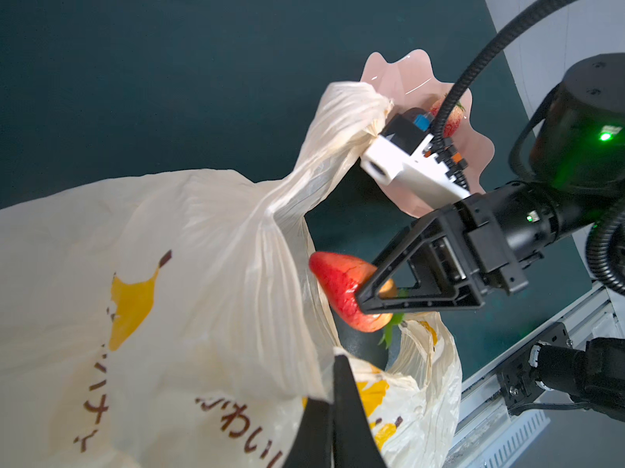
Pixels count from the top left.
Estimate how far from the lens pixel x=155, y=65 is.
Answer: It's 30.5 centimeters away.
Estimate how far from the lens pixel x=65, y=84 is.
Answer: It's 27.4 centimeters away.
Estimate how far from the lens pixel x=242, y=73 is.
Answer: It's 33.8 centimeters away.
Estimate how far from the lens pixel x=463, y=337 is.
Answer: It's 38.8 centimeters away.
Estimate how far from the lens pixel x=389, y=443 is.
Answer: It's 12.9 centimeters away.
